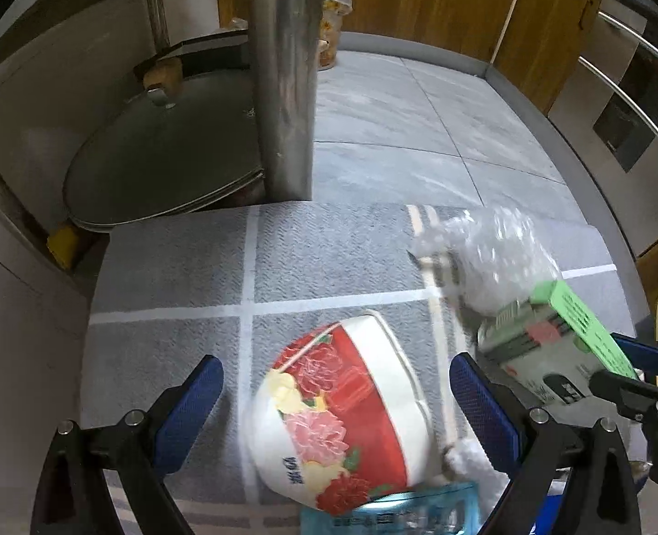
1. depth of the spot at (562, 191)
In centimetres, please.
approx. 63.5 centimetres
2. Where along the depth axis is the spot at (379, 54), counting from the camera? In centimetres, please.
approx. 97.4 centimetres
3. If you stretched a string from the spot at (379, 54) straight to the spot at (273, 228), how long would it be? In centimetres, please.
approx. 123.4 centimetres
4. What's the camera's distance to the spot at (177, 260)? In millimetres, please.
approx. 173 millimetres
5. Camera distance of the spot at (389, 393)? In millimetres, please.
approx. 110 millimetres
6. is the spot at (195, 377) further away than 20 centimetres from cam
nope
